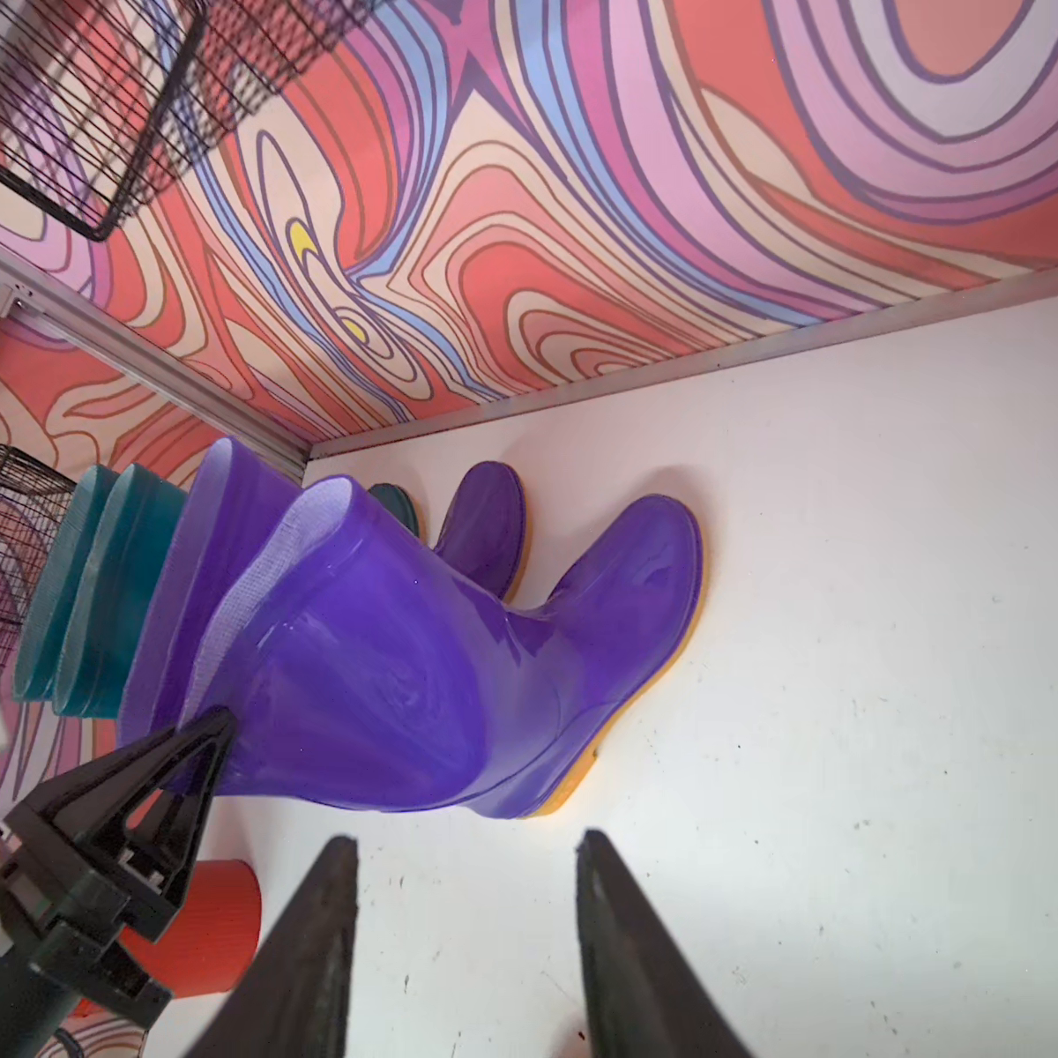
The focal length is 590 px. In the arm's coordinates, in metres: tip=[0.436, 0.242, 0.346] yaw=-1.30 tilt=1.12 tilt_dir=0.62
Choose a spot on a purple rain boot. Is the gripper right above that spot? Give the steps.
Purple rain boot: at (348, 736)
Where the gripper would land: (820, 900)
Offset right in the picture: about -0.168 m
Offset up in the picture: about 0.064 m
Picture right, in the arm's axes = (cos(yaw), sin(yaw)) = (cos(-1.30), sin(-1.30)) = (0.267, -0.964)
Picture up, in the arm's axes = (-sin(yaw), cos(yaw)) = (0.964, 0.267)
Move = offset right * picture right + offset up * picture up = -0.168 * (0.267, -0.964) + 0.064 * (0.964, 0.267) = (0.017, 0.179) m
Goal = tip + move = (0.436, 0.242) + (0.017, 0.179) = (0.453, 0.421) m
Length of the move = sqrt(0.017^2 + 0.179^2) = 0.180 m
Lined up (within 0.02 m)? 0.180 >= 0.02, so no
